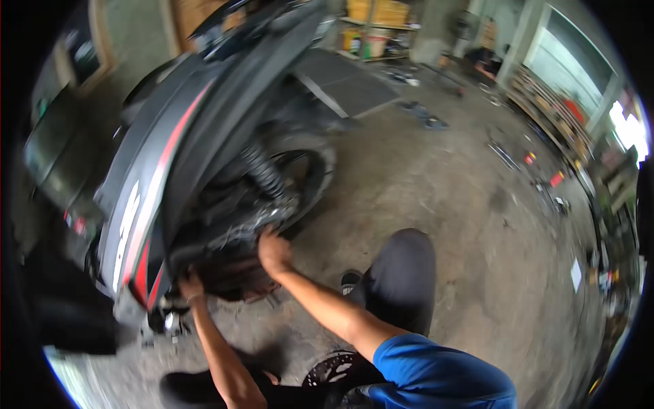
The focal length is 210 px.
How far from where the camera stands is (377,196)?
3.188 ft

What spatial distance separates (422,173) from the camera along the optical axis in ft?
3.50

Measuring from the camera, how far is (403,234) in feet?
1.35

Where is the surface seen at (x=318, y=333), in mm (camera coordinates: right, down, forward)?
(-53, 475, 688)

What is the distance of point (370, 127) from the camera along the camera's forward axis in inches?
43.54

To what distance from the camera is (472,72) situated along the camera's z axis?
222.4 centimetres

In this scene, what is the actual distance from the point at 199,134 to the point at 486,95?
3064 millimetres

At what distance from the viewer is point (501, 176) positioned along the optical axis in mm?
1146

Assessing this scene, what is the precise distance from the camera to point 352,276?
0.75 meters

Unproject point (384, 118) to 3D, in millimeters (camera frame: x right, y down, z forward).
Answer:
(316, -547, 1177)

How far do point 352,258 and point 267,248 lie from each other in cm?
44.1

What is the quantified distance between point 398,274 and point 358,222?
0.54 metres

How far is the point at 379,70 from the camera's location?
1589 millimetres

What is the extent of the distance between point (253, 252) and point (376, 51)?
2.09 meters

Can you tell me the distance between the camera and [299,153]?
648 mm

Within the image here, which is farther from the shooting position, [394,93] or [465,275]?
[394,93]

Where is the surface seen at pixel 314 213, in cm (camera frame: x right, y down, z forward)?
(-7.9, 2.8, 92.6)

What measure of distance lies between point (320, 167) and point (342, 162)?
334 millimetres

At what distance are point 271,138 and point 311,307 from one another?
1.177 ft
